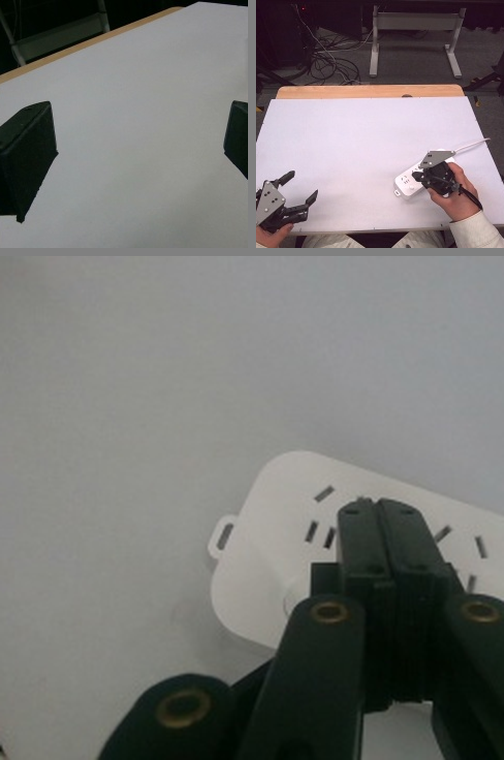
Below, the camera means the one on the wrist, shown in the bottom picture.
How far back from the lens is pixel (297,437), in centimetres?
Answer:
19.9 cm.
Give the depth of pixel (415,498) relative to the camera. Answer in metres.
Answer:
0.151 m.
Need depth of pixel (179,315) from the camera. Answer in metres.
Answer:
0.228 m.
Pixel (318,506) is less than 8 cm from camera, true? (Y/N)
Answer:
N.
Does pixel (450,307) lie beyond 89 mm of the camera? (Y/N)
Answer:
Y.
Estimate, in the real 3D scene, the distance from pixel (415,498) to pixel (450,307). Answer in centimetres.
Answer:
13.2 cm.
